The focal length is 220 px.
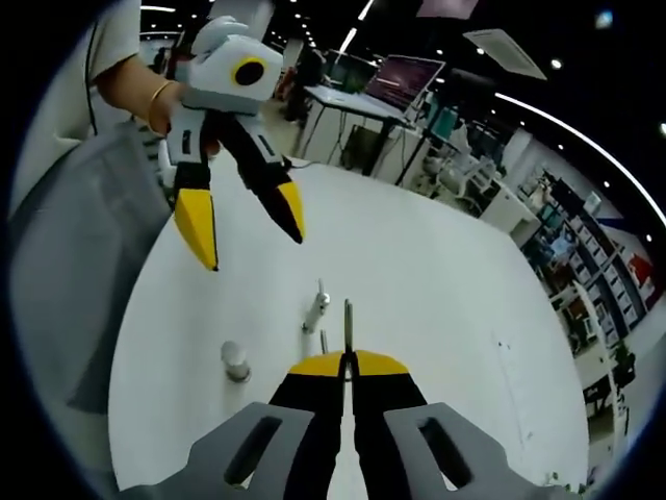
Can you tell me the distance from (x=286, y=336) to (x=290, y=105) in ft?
13.160

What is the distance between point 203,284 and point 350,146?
2.036 meters

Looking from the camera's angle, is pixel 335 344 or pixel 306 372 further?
pixel 335 344

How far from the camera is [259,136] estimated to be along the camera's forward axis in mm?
163

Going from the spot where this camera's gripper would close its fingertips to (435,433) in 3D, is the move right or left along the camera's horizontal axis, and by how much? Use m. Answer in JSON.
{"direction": "right", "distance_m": 0.022}

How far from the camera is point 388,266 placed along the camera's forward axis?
360mm

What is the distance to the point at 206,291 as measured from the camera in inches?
8.53

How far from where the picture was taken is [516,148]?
13.063 feet

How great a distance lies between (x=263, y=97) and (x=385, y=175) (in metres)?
2.052

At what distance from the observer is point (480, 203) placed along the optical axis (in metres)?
3.192

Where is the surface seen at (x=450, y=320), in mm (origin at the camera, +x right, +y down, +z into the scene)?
(178, 109, 326)

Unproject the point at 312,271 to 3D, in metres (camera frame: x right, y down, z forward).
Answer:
(-0.041, 0.022, 0.297)

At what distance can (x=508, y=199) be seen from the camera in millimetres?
2605

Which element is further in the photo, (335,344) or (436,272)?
(436,272)

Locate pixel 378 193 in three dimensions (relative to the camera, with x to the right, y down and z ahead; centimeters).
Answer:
(8.8, -15.5, 53.5)

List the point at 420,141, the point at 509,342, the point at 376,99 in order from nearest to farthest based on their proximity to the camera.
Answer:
1. the point at 509,342
2. the point at 376,99
3. the point at 420,141

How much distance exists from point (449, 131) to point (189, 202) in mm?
1977

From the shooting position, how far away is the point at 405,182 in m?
2.162

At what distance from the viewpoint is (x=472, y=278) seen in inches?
17.29

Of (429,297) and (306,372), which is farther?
(429,297)

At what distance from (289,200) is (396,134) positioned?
1.971 meters

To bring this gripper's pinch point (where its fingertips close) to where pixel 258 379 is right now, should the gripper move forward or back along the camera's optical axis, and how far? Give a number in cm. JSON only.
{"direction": "forward", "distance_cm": 5.3}

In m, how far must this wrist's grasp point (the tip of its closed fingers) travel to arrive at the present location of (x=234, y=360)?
0.081

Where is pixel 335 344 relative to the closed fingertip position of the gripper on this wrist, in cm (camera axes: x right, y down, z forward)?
(-1.3, 4.0, 11.1)

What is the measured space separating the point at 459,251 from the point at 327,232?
1.131 ft

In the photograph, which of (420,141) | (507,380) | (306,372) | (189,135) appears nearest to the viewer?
(306,372)

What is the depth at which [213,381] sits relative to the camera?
15.7cm
